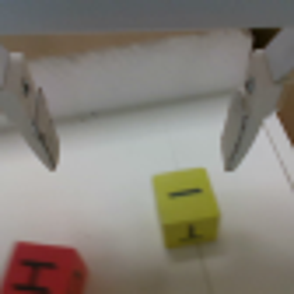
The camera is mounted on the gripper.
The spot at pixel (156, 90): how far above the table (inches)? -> 0.6
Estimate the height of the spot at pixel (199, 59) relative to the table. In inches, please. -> 1.6
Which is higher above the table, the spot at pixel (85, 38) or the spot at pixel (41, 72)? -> spot at pixel (85, 38)
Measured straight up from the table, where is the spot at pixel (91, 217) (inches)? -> 0.0
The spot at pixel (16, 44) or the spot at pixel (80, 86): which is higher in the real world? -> spot at pixel (16, 44)
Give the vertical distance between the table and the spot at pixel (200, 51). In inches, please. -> 1.9
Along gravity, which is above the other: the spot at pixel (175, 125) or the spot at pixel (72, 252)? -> spot at pixel (72, 252)
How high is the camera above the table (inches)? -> 9.2
